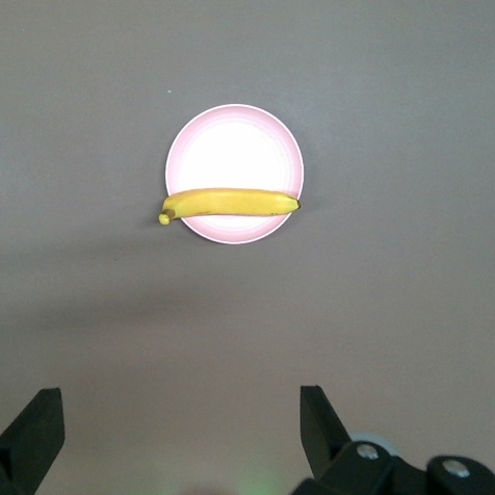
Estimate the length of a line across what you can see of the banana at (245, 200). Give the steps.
Real span ≈ 18.3 cm
Endpoints: (162, 208), (292, 197)
Apparent span = √((292 − 162)² + (208 − 197)²) = 130 px
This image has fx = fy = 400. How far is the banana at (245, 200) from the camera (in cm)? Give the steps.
Depth = focal length × real span / apparent span = 400 × 18.3 / 130 = 56.3 cm
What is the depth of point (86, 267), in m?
0.624
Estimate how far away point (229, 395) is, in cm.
65.7
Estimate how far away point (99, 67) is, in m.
0.571
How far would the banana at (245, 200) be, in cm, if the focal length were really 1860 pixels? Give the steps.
Depth = focal length × real span / apparent span = 1860 × 18.3 / 130 = 261.8 cm
